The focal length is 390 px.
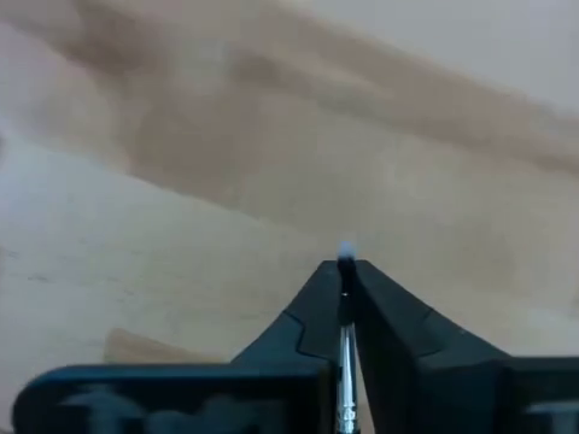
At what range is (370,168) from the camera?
0.110 metres

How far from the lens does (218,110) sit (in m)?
0.112

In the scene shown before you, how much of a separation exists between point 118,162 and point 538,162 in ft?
0.393

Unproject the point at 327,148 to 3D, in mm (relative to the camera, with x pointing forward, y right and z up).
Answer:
(111, 11, 19)

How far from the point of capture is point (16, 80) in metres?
0.116

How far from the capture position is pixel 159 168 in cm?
11.5

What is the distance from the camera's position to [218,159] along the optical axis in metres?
0.113

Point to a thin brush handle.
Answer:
[344, 363]

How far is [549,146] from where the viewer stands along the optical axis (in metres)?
0.105

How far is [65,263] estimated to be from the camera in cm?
12.0

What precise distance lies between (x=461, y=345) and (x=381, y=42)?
0.270ft

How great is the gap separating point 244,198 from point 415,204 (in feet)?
0.161

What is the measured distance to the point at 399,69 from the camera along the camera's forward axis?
0.107 meters

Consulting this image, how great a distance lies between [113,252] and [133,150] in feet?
0.100

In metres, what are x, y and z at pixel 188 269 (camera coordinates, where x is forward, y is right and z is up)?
(0.117, -0.029, -0.015)
